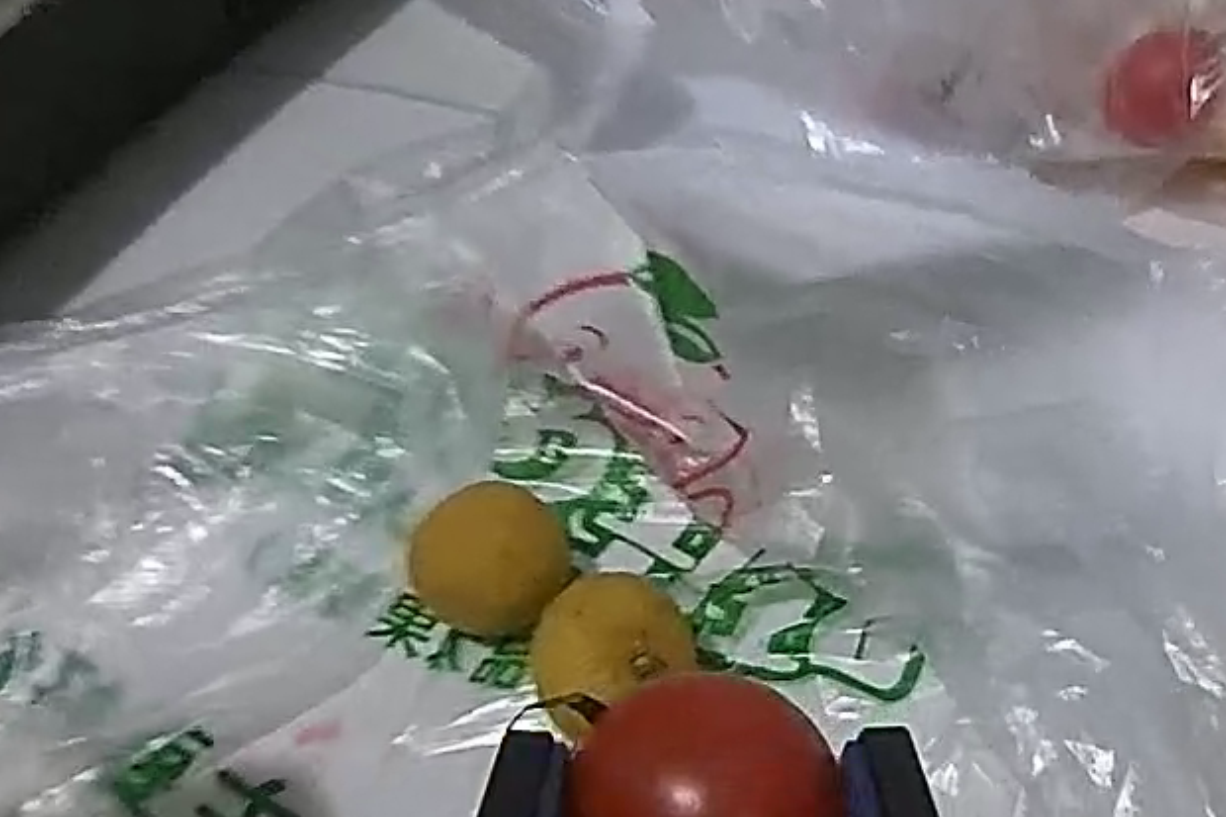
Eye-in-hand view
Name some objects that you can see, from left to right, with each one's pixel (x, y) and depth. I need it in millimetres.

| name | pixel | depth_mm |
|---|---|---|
| yellow lemon | [487, 560] | 190 |
| yellow lemon | [606, 635] | 175 |

